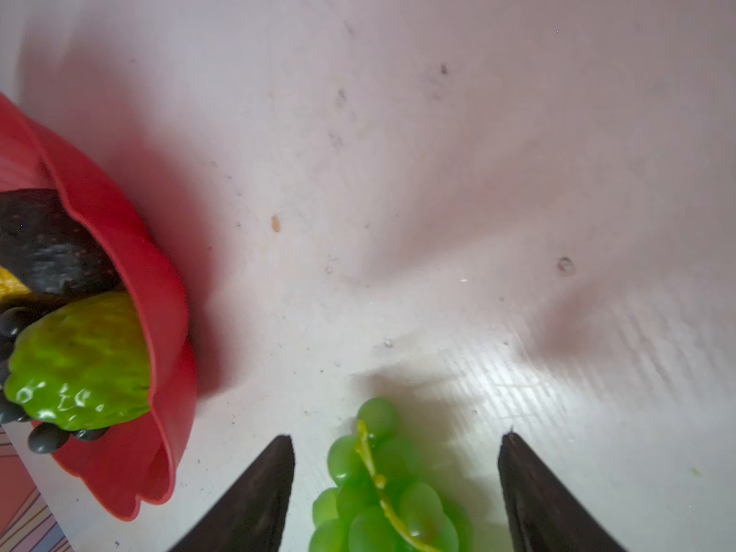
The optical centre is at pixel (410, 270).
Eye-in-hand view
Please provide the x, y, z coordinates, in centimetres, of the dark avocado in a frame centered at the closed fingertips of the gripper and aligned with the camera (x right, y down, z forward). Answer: -17.4, -6.8, 6.0
